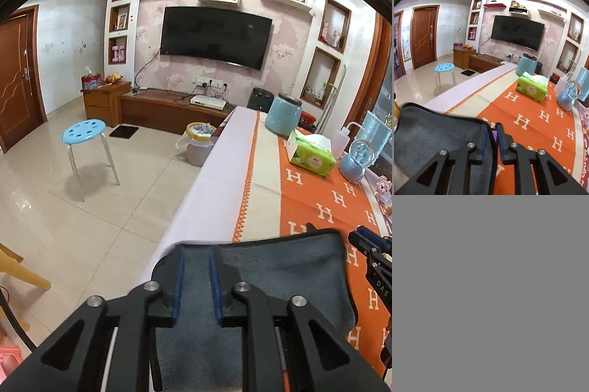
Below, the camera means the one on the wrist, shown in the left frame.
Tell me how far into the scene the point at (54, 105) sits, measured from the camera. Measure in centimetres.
Its depth is about 213.2 centimetres.
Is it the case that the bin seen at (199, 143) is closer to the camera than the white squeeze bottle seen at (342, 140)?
No
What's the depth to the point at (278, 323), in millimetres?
62 millimetres.
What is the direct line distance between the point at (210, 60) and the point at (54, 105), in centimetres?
~255.5 centimetres
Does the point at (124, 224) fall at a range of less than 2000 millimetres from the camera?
Yes
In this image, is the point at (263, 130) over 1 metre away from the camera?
No
